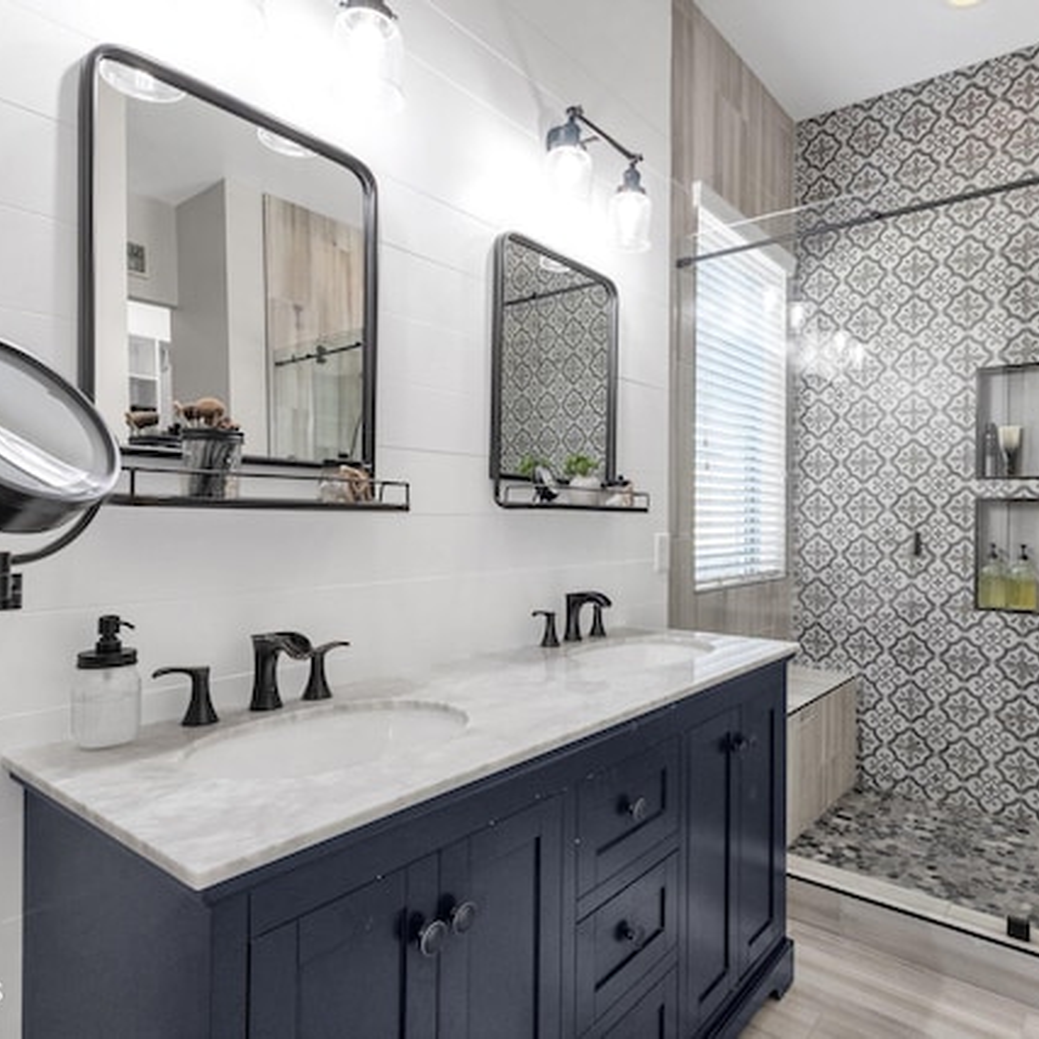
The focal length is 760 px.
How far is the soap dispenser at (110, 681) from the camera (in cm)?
98.9
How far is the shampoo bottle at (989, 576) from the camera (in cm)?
256.6
